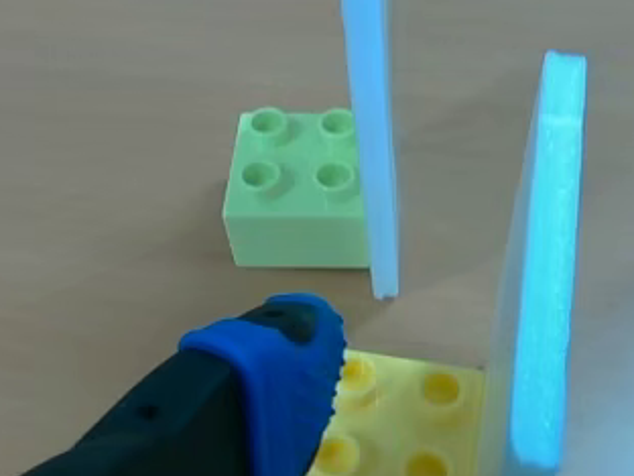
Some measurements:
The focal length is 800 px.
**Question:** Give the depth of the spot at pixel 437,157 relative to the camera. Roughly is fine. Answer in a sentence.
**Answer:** It's 208 mm away.

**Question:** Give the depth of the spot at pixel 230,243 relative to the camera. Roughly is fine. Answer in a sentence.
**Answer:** It's 179 mm away.

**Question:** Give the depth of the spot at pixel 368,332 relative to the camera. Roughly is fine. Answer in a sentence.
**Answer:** It's 176 mm away.

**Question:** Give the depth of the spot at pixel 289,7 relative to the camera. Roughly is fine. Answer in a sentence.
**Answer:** It's 247 mm away.

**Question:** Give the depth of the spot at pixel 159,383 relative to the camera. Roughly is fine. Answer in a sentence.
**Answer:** It's 99 mm away.

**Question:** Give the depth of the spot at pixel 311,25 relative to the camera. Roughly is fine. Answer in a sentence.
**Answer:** It's 242 mm away.

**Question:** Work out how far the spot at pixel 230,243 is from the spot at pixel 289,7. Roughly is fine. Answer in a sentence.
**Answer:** It comes to 98 mm.

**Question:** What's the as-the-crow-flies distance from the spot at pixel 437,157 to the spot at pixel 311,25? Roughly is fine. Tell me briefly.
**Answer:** Best guess: 63 mm.

